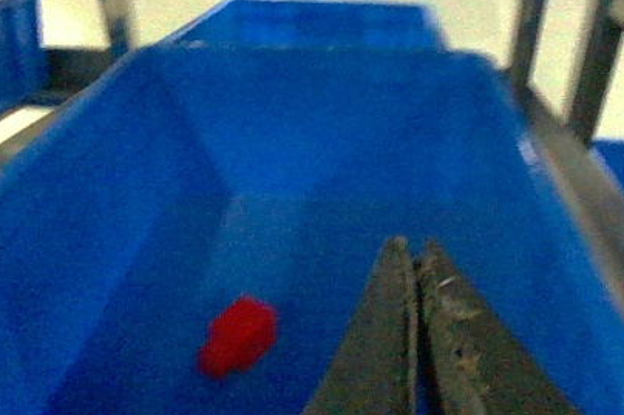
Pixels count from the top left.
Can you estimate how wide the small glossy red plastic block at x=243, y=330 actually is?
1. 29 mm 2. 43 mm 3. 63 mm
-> 2. 43 mm
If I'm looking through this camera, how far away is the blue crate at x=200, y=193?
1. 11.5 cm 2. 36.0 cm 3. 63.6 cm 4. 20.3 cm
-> 3. 63.6 cm
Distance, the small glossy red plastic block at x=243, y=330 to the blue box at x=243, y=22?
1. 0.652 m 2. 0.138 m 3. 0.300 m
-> 1. 0.652 m
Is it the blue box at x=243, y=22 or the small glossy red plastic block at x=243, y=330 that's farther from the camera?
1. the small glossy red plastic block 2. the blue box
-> 2. the blue box
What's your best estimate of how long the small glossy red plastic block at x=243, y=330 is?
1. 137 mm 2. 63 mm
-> 2. 63 mm
